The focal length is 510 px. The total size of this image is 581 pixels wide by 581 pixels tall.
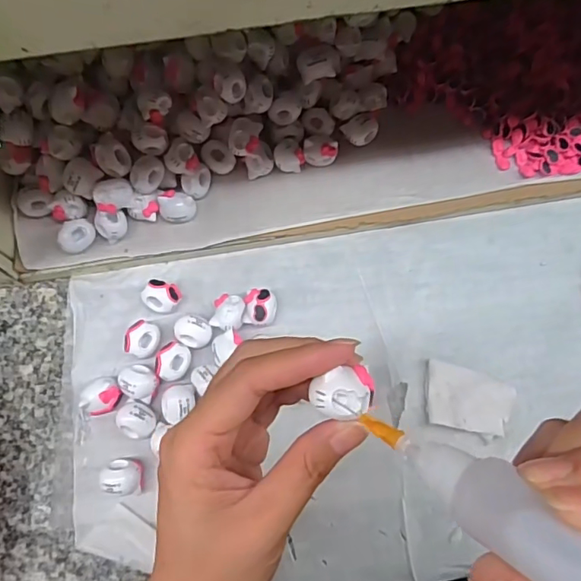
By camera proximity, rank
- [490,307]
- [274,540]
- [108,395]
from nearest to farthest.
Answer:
[274,540] < [108,395] < [490,307]

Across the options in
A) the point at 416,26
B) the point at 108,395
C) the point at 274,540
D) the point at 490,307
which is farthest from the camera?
the point at 416,26

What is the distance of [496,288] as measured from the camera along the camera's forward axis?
0.37 m

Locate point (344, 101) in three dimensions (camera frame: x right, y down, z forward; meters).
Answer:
(0.040, -0.138, 0.374)

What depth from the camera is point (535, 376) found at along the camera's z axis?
35.7 cm

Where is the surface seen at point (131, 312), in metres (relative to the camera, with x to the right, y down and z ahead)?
(-0.113, 0.015, 0.364)

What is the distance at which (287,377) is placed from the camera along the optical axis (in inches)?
7.26

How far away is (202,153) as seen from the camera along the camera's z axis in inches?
14.29

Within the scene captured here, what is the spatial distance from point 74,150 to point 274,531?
0.873 feet

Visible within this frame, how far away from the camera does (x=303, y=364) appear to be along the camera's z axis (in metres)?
0.18

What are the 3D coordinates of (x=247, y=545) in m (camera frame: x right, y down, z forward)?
(-0.015, 0.090, 0.181)

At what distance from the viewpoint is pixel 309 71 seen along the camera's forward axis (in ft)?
1.17

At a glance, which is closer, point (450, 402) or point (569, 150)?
point (450, 402)

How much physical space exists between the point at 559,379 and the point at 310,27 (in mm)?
301

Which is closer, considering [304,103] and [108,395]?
[108,395]

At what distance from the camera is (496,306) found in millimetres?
368

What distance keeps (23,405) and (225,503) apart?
0.23 metres

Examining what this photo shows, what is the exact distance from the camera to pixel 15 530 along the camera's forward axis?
1.067 feet

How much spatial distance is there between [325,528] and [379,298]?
15.8 cm

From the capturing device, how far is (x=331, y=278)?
14.68 inches

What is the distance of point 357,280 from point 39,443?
0.797 feet

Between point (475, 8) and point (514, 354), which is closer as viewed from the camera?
point (514, 354)

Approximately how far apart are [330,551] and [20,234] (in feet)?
0.97
